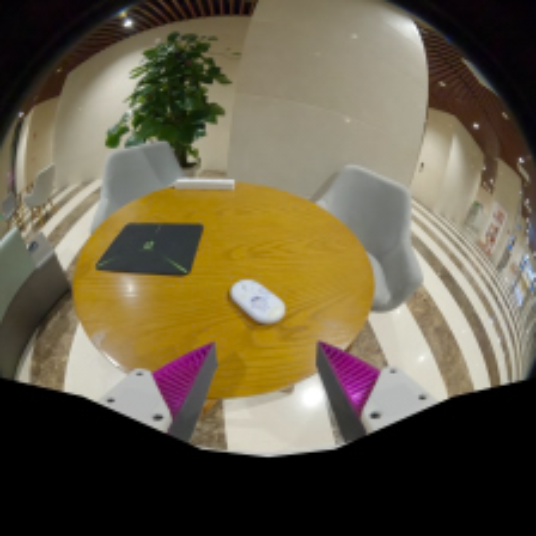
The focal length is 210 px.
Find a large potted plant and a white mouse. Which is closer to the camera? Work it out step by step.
Large potted plant: pixel (171, 104), depth ≈ 114.4 cm
White mouse: pixel (254, 300), depth ≈ 34.3 cm
Compare the depths: 34.3 < 114.4
Answer: white mouse
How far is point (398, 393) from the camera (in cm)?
7.1
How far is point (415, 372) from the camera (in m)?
1.111
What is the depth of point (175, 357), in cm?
26.4
